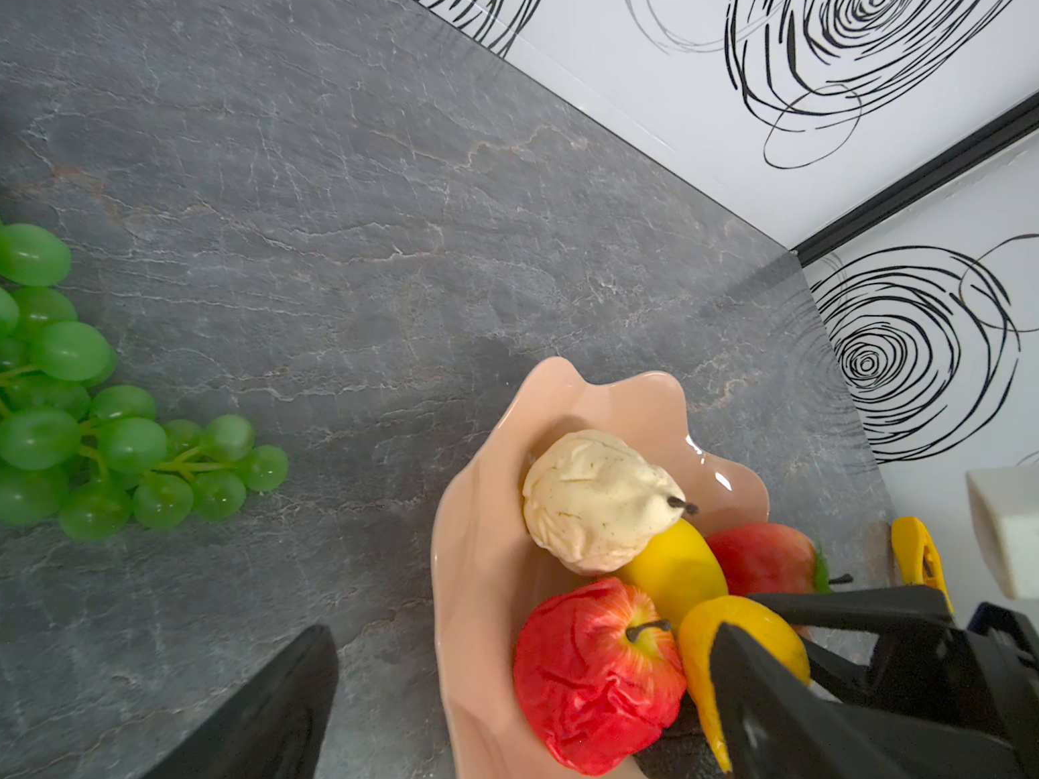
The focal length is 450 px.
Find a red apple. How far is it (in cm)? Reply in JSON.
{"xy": [599, 684], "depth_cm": 18.2}
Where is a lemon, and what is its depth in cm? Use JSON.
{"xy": [693, 651], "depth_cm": 19.7}
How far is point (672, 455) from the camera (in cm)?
30.4
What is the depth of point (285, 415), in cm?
21.6
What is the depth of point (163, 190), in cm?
22.2
